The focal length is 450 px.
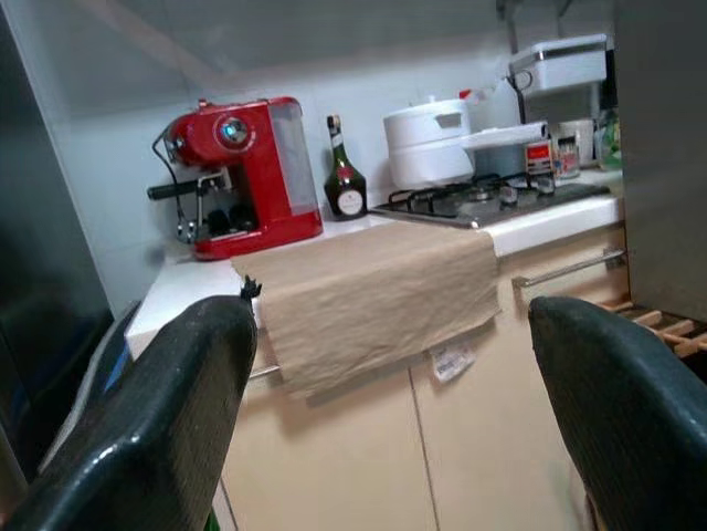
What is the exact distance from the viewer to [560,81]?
113.5cm

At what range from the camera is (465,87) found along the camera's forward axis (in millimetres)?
1203

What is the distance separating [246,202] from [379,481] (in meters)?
0.563

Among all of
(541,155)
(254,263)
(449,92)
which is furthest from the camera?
(449,92)

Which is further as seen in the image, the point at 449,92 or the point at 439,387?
the point at 449,92

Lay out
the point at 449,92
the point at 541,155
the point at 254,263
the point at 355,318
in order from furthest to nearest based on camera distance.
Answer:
the point at 449,92 → the point at 541,155 → the point at 254,263 → the point at 355,318

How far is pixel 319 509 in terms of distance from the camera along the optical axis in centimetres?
61.8

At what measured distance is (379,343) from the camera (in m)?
0.573

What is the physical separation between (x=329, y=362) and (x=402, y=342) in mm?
103

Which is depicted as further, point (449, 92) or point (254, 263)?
point (449, 92)

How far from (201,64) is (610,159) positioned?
937mm

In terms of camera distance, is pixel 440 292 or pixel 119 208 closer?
pixel 440 292

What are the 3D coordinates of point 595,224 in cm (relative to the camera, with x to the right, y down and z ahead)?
(37.2, -6.5, 69.6)

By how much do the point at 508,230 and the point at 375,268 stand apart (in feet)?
0.713

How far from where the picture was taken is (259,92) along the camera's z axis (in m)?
1.020

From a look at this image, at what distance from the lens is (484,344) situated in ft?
2.224

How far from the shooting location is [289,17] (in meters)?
1.014

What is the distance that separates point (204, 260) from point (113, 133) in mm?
351

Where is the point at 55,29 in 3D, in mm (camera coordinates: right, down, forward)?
(-594, -464, 869)

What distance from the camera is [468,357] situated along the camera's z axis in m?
0.671

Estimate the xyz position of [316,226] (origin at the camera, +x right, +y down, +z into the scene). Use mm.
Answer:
(-84, -79, 898)

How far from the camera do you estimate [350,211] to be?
101.7 cm

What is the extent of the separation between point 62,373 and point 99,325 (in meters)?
0.240
